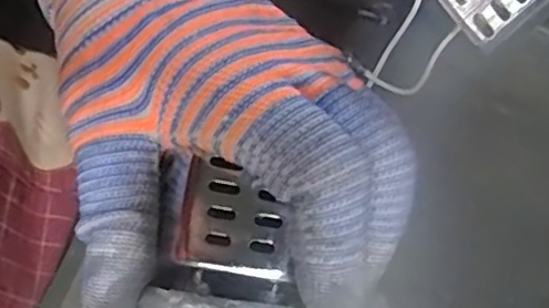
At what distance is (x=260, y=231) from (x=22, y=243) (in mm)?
194

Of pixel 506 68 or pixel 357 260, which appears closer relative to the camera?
pixel 357 260

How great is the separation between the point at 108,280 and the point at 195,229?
0.027 metres

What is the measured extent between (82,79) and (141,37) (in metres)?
0.022

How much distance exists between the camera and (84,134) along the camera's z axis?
188 millimetres

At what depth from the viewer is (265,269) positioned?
0.569 feet

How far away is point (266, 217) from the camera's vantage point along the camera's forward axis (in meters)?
0.177

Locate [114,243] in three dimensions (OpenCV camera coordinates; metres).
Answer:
(-0.044, 0.024, 0.177)

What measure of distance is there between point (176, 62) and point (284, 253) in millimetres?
59

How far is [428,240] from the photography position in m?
0.223

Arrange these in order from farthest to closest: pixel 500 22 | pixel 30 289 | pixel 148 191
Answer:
pixel 30 289 → pixel 500 22 → pixel 148 191

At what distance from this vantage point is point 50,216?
34.5cm

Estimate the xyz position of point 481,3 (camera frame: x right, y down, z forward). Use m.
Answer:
(0.069, -0.050, 0.218)

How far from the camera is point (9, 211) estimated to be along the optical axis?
31.8 cm

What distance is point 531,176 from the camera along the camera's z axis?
23.7 centimetres

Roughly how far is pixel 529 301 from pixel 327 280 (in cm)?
9.3

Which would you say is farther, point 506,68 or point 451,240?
point 506,68

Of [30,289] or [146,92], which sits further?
[30,289]

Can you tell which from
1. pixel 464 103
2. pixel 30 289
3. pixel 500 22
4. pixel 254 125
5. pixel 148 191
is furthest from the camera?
pixel 30 289

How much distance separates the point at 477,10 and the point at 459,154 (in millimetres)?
51

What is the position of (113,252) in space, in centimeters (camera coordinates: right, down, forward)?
(-4.4, 2.7, 17.5)

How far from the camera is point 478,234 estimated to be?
22.5 cm

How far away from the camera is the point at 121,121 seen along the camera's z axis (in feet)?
0.604
